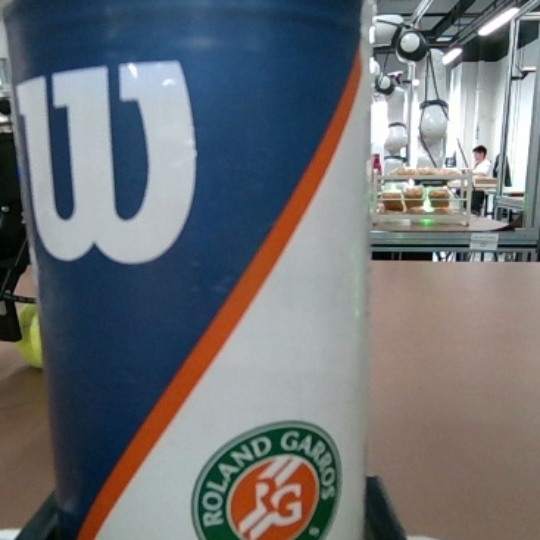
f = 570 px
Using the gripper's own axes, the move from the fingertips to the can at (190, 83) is 0.0 cm to the left, 10.3 cm up and 6.5 cm back.
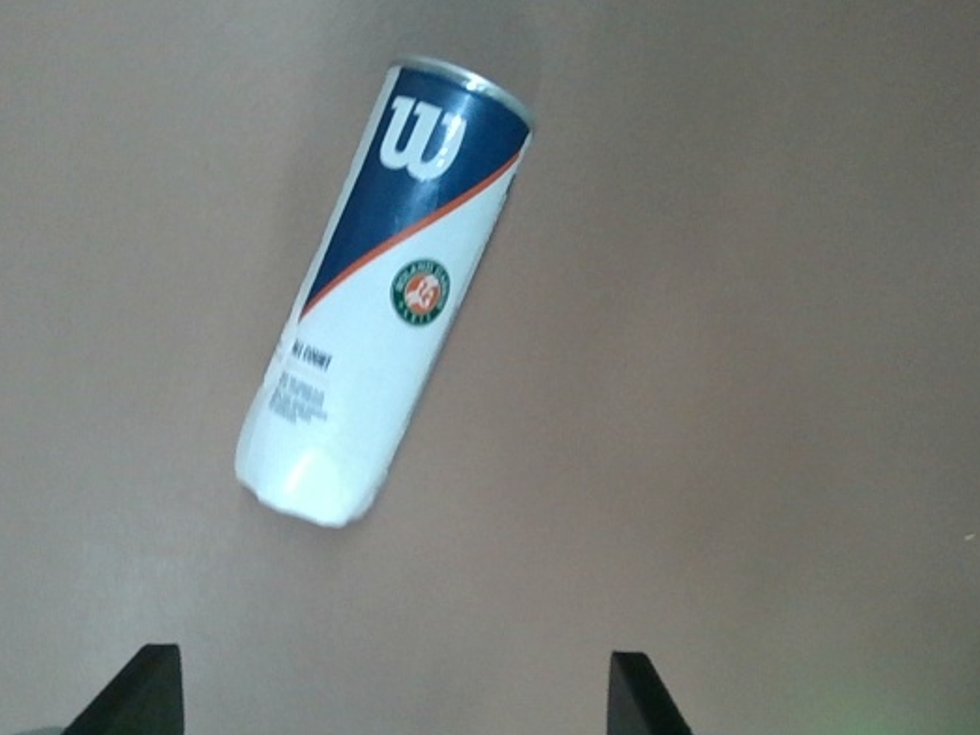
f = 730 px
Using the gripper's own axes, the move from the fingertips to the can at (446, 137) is 1.2 cm to the right, 17.1 cm up and 16.7 cm forward.
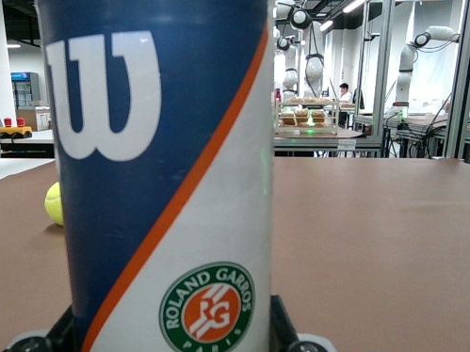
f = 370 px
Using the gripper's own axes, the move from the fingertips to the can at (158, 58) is 0.1 cm to the left, 10.0 cm up and 6.5 cm back.
